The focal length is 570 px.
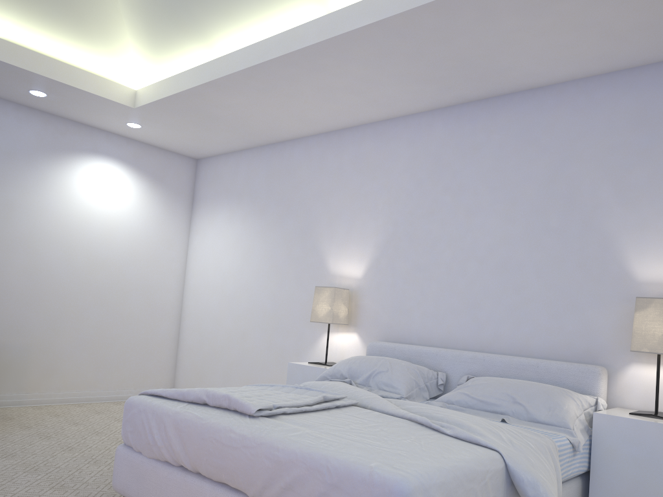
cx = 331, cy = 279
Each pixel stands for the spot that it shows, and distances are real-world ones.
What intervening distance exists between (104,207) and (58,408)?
1833mm

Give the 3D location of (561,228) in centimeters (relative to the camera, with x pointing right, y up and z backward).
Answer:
(137, 30, -341)

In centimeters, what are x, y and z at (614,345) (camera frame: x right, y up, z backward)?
(155, -37, -315)

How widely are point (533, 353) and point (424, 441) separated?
155cm

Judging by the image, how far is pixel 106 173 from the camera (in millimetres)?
5322

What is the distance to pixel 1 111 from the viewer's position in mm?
4657

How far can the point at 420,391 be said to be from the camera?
350 cm

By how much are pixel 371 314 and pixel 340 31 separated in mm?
2002

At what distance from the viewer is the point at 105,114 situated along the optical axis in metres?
4.84

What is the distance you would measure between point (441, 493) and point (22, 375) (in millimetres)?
4230

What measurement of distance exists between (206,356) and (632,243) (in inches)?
153

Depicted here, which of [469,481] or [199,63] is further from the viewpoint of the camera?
[199,63]

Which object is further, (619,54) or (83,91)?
(83,91)

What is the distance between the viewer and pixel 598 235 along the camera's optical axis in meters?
3.26

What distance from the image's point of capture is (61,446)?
143 inches

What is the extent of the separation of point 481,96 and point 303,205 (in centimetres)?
175

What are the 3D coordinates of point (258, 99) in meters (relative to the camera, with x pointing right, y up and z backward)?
(-0.54, 1.32, -4.21)

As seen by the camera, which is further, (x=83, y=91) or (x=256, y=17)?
(x=83, y=91)

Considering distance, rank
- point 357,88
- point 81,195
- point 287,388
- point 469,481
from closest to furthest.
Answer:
point 469,481
point 287,388
point 357,88
point 81,195

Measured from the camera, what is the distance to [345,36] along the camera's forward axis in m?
3.16

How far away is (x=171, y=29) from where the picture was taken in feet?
13.3

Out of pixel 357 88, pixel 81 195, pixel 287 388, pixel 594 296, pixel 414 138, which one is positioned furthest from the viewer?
pixel 81 195

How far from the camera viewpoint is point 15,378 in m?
4.77
